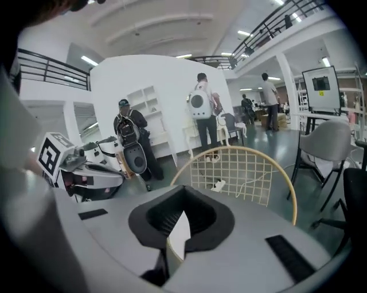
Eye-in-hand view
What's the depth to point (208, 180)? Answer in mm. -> 1198 millimetres or so.
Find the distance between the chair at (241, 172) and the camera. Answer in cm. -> 117.3 centimetres, roughly.
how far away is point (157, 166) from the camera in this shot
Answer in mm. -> Somewhere near 1552 millimetres.
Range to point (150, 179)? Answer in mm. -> About 1630 millimetres from the camera.
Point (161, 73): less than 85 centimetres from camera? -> No.
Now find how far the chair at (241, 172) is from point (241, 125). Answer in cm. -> Straight line: 149.6 centimetres.
